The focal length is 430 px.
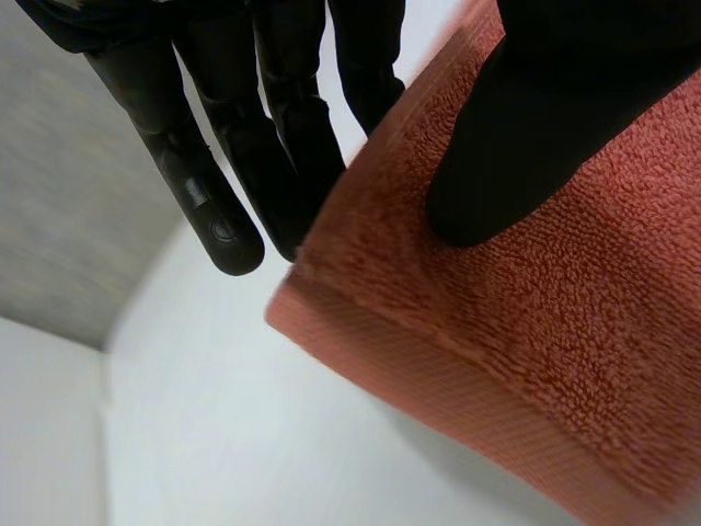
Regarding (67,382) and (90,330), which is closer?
(67,382)

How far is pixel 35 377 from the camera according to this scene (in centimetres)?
49.5

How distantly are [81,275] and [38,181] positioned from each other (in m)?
0.139

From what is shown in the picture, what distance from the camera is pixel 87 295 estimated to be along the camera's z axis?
62.6 centimetres

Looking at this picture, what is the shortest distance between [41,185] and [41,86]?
12.3 cm

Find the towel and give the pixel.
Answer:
(526, 329)

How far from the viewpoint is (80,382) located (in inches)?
20.87

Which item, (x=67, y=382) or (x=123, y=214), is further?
(x=123, y=214)

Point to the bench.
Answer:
(219, 438)

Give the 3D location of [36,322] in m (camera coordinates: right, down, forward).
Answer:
(-0.445, 0.079, 0.602)

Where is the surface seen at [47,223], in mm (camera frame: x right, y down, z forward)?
(-408, -59, 572)

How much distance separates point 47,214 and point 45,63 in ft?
0.616

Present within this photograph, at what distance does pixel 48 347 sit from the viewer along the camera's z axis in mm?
563

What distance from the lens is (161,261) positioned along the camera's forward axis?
577 millimetres

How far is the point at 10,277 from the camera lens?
57.0cm

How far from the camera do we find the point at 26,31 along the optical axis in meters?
0.501

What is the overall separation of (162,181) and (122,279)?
0.527 ft

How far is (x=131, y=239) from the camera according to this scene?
633mm
